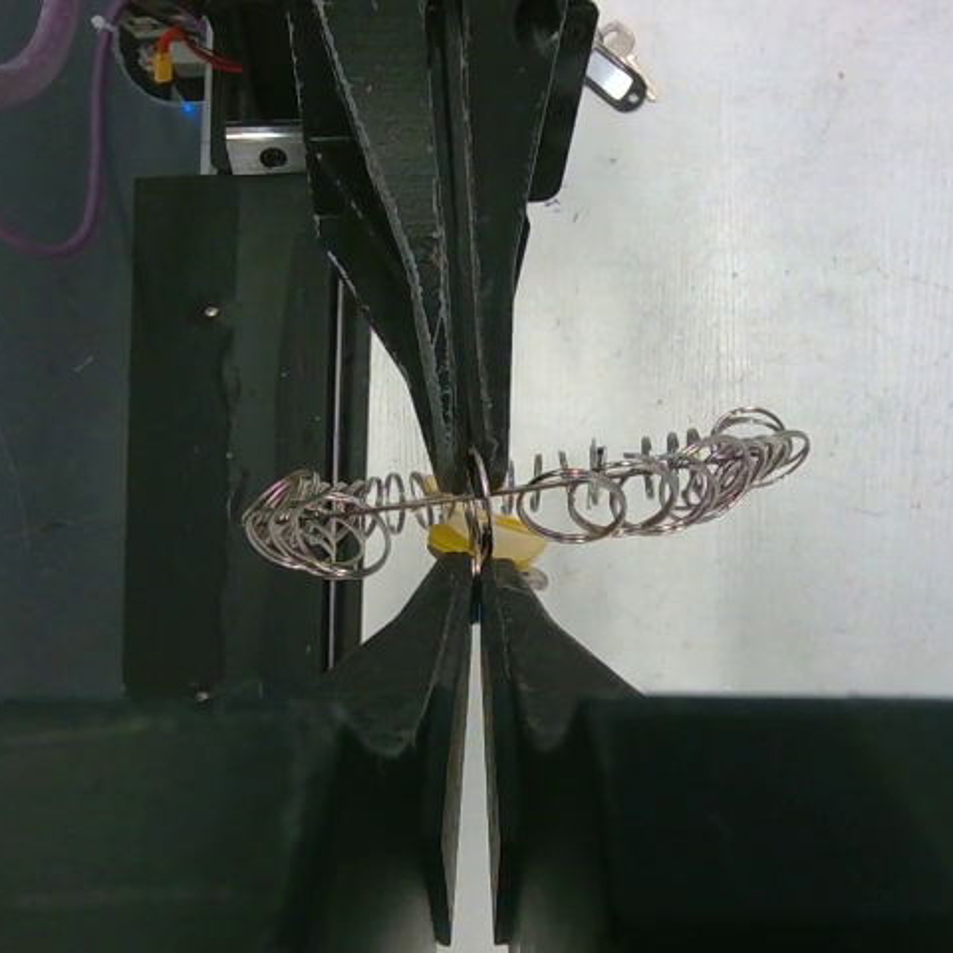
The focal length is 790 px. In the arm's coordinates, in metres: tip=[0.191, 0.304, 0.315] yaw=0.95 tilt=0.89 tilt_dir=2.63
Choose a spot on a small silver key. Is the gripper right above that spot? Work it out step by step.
Small silver key: at (618, 38)
Going straight down, the gripper lands at: (558, 511)
Error right in the picture ≈ 0.036 m
Error up in the picture ≈ 0.276 m
Picture right, in the arm's axes = (cos(yaw), sin(yaw)) = (cos(0.95), sin(0.95)) = (0.582, 0.813)
Picture up, in the arm's axes = (-sin(yaw), cos(yaw)) = (-0.813, 0.582)
Move = error right * picture right + error up * picture up = 0.036 * (0.582, 0.813) + 0.276 * (-0.813, 0.582) = (-0.203, 0.190) m
Target = tip + move = (0.191, 0.304) + (-0.203, 0.190) = (-0.012, 0.494) m
Distance to move = sqrt((-0.203)^2 + 0.190^2) = 0.278 m
Lined up (within 0.02 m)? 0.278 >= 0.02, so no
